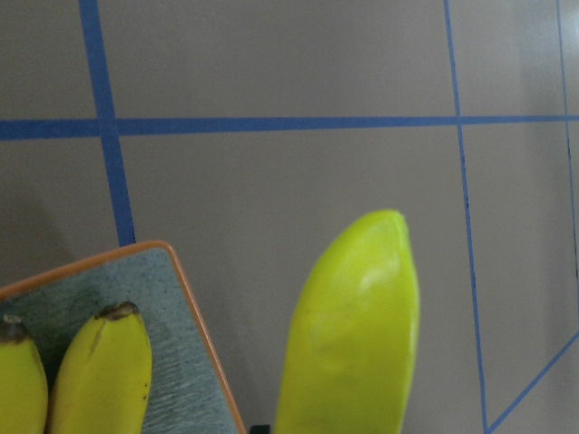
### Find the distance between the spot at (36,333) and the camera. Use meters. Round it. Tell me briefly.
Roughly 0.17 meters from the viewpoint.

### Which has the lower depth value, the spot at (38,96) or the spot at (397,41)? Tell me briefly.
That's the spot at (38,96).

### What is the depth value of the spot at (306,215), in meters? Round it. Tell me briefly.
0.33 meters.

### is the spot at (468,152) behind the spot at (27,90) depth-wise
yes

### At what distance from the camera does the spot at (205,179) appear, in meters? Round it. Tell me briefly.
Approximately 0.27 meters.

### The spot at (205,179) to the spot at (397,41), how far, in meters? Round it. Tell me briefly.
Around 0.25 meters.

